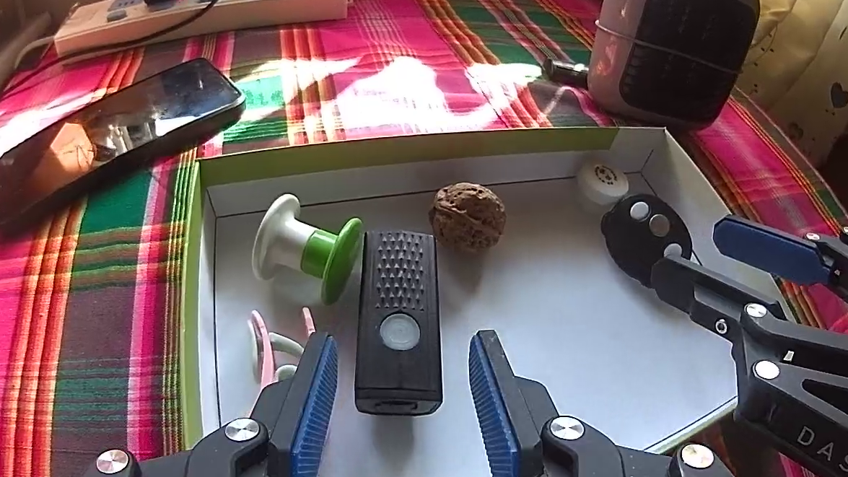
To guard the black round fob against a sideways collision with the black phone, on which side of the black round fob should a bumper go, right or left?
(A) right (B) left
B

When the black phone is spotted after the black round fob during a straight side-to-side glance across the photo, toward which side, left or right, is the glance moving?
(A) right (B) left
B

Rebuilding this photo as paper cutout layers, should the black phone be placed behind the black remote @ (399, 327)?
(A) no (B) yes
B

If rows were numbered upward starting from the bottom edge, which of the black phone or the black remote would be in a higher-numbered row?
(A) the black remote (B) the black phone
B

